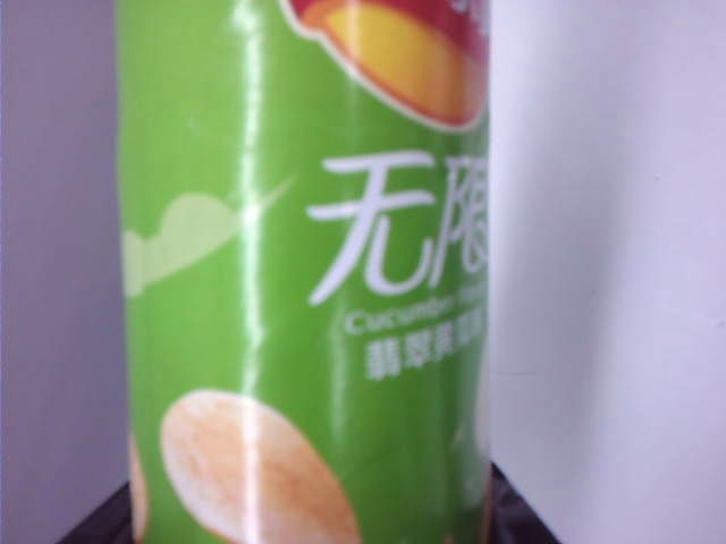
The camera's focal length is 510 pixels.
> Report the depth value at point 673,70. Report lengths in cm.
30.7
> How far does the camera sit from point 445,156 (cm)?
7.8
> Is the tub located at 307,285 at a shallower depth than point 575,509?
yes
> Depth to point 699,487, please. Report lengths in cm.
24.9
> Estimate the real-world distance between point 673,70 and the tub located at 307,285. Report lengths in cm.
32.5
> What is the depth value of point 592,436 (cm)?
27.8
